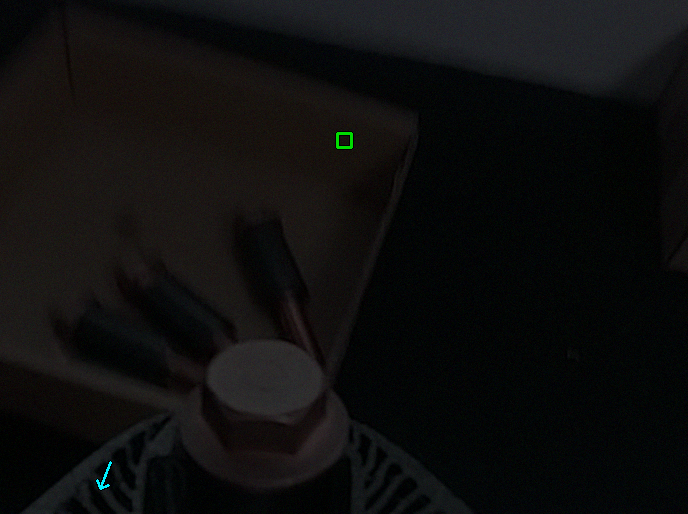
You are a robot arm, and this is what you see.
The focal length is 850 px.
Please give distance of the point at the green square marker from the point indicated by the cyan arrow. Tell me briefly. roughly 0.250 m
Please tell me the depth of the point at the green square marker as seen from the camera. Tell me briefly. About 0.342 m.
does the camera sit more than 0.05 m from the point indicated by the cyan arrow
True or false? True
